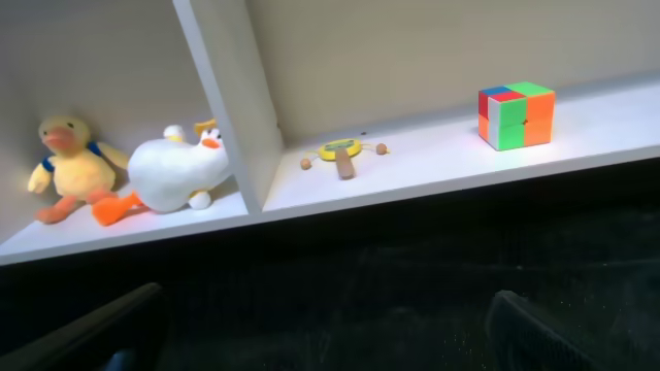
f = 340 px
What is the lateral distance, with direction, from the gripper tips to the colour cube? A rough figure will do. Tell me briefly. Roughly 167 mm right.
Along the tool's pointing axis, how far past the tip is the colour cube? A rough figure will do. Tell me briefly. 234 mm more.
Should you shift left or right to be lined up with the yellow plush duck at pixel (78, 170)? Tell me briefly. From what I can see, left.
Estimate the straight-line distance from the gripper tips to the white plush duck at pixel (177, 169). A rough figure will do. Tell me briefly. It measures 277 mm.
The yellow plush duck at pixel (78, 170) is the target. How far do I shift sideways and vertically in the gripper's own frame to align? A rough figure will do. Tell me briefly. Move 312 mm left and 102 mm down.
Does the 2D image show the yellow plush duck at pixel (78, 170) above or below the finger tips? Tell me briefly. In the 2D image, the yellow plush duck at pixel (78, 170) is above the finger tips.
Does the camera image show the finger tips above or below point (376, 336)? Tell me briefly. In the camera image, the finger tips are above point (376, 336).
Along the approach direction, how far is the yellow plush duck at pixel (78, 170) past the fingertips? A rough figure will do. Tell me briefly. Around 294 mm to go.
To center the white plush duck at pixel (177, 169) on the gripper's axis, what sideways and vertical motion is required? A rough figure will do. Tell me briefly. The gripper should go 151 mm left and 66 mm down.
